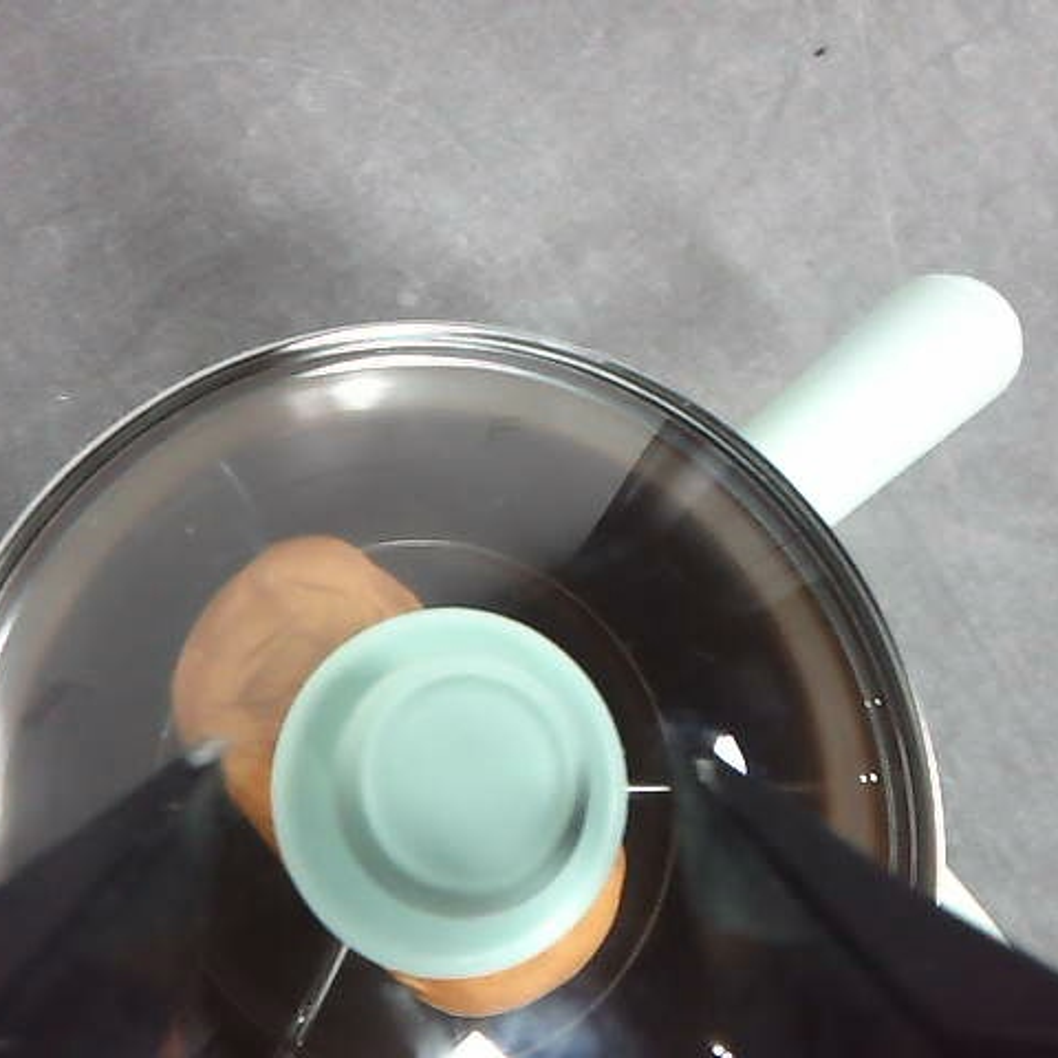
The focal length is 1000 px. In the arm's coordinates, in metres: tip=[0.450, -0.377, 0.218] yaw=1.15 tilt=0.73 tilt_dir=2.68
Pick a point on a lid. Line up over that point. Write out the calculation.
Lid: at (422, 704)
Spot straight below the gripper: (456, 770)
Error right in the picture ≈ -0.004 m
Error up in the picture ≈ 0.007 m
Picture right, in the arm's axes = (cos(yaw), sin(yaw)) = (cos(1.15), sin(1.15)) = (0.408, 0.913)
Picture up, in the arm's axes = (-sin(yaw), cos(yaw)) = (-0.913, 0.408)
Move = error right · picture right + error up · picture up = -0.004 · (0.408, 0.913) + 0.007 · (-0.913, 0.408) = (-0.008, -0.001) m
Target = tip + move = (0.450, -0.377) + (-0.008, -0.001) = (0.442, -0.378) m
Length of the move = √((-0.008)² + (-0.001)²) = 0.008 m
Lined up already (within 0.02 m)? 0.008 < 0.02, so yes
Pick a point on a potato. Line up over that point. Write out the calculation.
Potato: at (278, 664)
Spot straight below the gripper: (456, 770)
Error right in the picture ≈ -0.028 m
Error up in the picture ≈ 0.023 m
Picture right, in the arm's axes = (cos(yaw), sin(yaw)) = (cos(1.15), sin(1.15)) = (0.408, 0.913)
Picture up, in the arm's axes = (-sin(yaw), cos(yaw)) = (-0.913, 0.408)
Move = error right · picture right + error up · picture up = -0.028 · (0.408, 0.913) + 0.023 · (-0.913, 0.408) = (-0.032, -0.016) m
Target = tip + move = (0.450, -0.377) + (-0.032, -0.016) = (0.418, -0.393) m
Length of the move = √((-0.032)² + (-0.016)²) = 0.036 m
Lined up already (within 0.02 m)? 0.036 ≥ 0.02, so no
